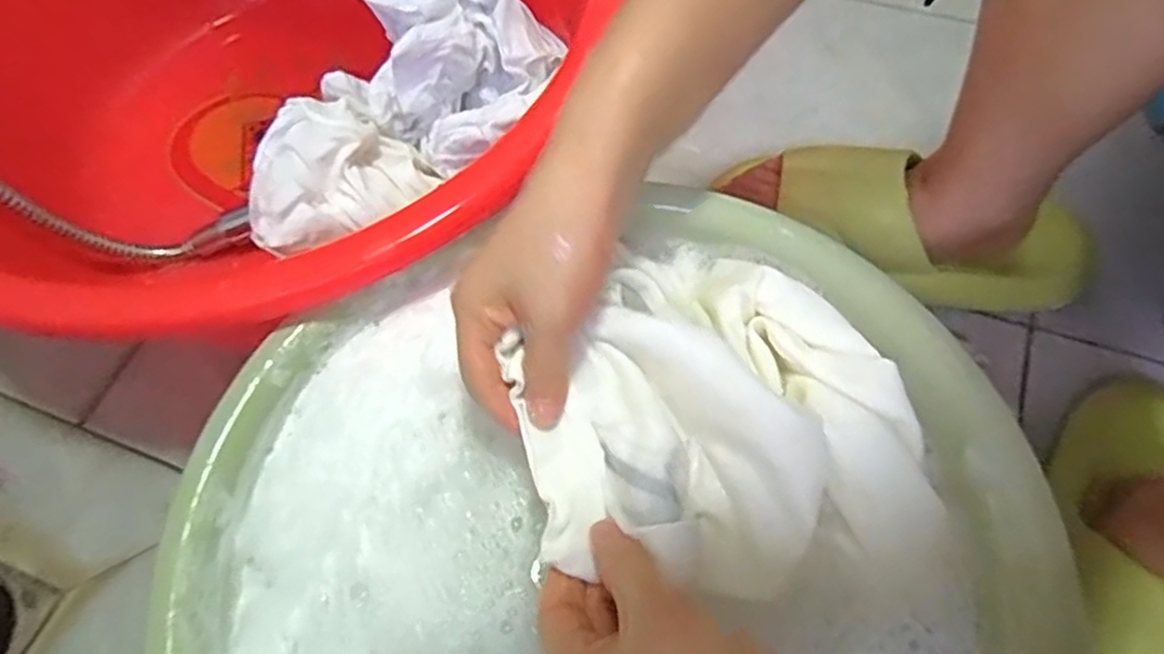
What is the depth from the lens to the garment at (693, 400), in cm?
34.7
